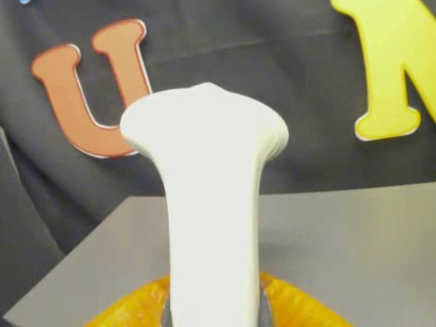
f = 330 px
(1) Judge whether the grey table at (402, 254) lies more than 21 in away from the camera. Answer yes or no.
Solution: No
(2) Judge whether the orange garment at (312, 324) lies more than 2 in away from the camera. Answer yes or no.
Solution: Yes
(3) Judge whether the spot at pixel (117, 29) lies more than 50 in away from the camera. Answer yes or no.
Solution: No
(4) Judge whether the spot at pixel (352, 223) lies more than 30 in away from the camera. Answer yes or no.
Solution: No
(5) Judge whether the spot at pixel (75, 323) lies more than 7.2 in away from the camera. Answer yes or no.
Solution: Yes
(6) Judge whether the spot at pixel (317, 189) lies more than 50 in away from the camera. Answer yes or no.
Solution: No
